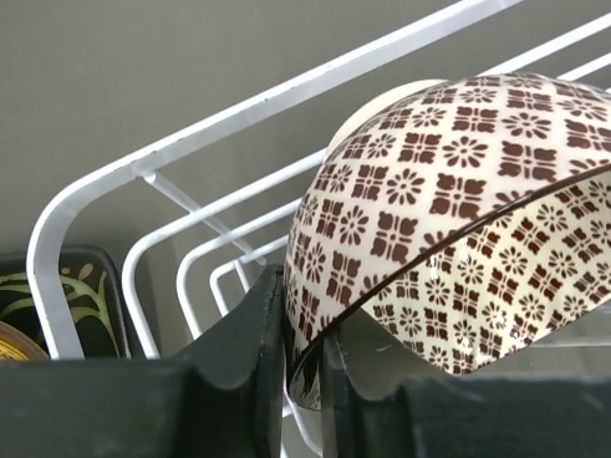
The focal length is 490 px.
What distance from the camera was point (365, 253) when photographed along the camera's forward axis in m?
0.086

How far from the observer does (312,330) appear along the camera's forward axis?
9.4 centimetres

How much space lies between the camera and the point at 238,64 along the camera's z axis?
0.786 feet

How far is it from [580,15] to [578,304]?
0.145 metres

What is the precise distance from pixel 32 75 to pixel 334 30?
16.2 centimetres

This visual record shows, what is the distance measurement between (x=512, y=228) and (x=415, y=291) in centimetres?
3.7

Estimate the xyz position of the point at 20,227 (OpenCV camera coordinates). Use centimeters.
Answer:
(-14.3, -0.1, 24.1)

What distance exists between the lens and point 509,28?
0.222 meters

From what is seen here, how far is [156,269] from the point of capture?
0.229 meters

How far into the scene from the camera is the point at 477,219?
76mm

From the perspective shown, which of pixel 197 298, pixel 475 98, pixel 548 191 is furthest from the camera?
pixel 197 298

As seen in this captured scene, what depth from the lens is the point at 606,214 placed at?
139 millimetres

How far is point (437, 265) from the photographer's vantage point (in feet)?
0.543

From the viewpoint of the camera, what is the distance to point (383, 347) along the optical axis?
85mm

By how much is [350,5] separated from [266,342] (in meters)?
0.199

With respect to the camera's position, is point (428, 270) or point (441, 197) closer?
point (441, 197)

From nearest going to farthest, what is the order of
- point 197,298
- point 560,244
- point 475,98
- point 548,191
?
1. point 548,191
2. point 475,98
3. point 560,244
4. point 197,298

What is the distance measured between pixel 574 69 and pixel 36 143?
263 mm

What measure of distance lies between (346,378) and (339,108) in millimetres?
180

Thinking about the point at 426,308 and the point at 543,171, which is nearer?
the point at 543,171

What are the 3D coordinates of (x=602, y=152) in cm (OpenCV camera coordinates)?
(4.8, -1.2, 7.8)

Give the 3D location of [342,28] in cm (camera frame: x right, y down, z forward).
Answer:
(1.8, -9.9, 23.5)

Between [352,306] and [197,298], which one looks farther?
[197,298]
